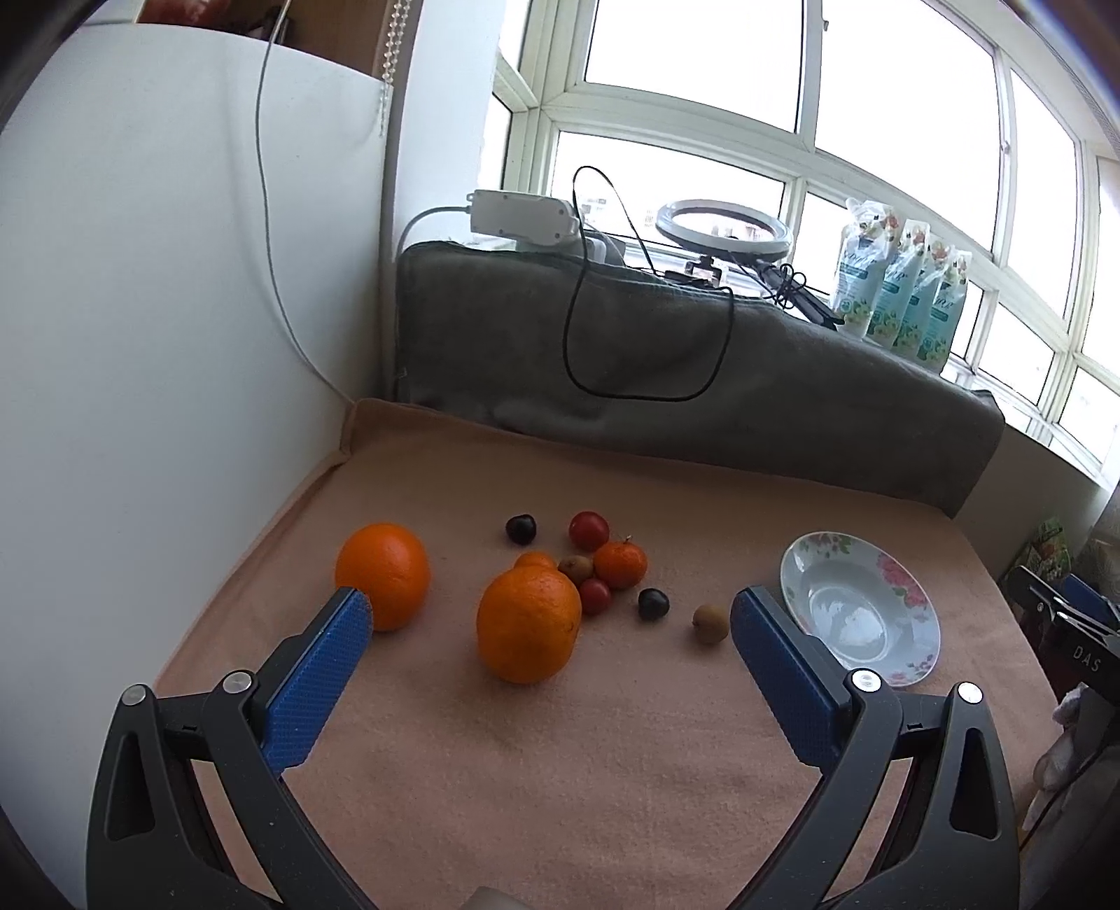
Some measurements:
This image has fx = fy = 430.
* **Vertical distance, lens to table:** 25cm.
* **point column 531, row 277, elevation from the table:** 18cm.
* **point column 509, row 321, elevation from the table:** 13cm.
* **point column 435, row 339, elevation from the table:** 10cm.
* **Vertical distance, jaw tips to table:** 15cm.
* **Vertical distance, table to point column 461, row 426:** 2cm.
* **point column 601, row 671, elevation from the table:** 0cm.
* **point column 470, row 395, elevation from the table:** 4cm.
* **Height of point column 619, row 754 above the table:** 0cm.
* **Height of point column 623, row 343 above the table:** 13cm.
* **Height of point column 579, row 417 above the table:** 4cm.
